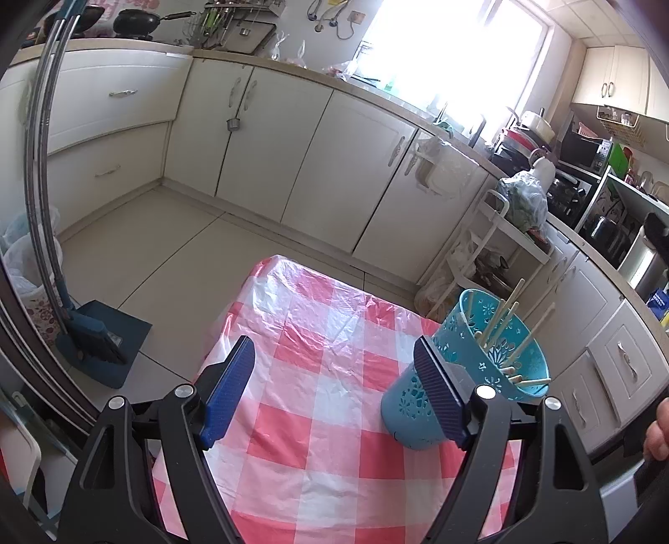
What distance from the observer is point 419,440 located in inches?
8.49

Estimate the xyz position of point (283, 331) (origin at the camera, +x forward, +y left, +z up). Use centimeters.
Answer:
(29.4, 5.8, -7.0)

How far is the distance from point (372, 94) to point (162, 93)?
0.89 meters

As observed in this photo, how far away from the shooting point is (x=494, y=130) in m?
1.25

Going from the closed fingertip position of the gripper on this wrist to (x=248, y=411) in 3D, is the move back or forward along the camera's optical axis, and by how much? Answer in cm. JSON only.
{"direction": "forward", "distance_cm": 7.3}

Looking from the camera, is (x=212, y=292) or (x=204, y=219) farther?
(x=204, y=219)

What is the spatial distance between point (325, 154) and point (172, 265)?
2.436 ft

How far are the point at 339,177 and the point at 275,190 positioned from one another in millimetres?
296

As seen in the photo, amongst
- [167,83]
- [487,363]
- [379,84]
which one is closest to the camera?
[487,363]

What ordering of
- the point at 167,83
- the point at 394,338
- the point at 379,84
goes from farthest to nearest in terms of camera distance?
the point at 379,84 → the point at 167,83 → the point at 394,338

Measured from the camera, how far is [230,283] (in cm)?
88.9

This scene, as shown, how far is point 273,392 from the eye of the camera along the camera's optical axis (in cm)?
23.1

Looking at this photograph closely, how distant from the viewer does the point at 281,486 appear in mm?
159

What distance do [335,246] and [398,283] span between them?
1.236ft

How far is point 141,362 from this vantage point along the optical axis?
0.52 meters

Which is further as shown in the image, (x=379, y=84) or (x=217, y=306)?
(x=379, y=84)

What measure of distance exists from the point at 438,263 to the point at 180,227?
3.891 ft

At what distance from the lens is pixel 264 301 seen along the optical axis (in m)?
0.32

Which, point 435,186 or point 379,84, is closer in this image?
point 435,186

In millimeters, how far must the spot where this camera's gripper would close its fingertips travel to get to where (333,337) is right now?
196

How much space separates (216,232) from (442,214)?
3.290 ft

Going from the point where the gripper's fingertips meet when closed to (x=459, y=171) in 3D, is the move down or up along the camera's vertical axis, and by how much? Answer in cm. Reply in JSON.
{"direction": "up", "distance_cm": 40.0}

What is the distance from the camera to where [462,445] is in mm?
59

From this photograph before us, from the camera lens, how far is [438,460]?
22.5 centimetres

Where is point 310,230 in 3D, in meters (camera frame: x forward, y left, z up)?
(1.192, 0.101, 0.192)

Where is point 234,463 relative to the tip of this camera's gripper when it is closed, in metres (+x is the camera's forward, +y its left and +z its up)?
(0.028, 0.081, -0.125)

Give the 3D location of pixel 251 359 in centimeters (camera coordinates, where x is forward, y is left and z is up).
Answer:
(10.9, 3.7, -4.0)
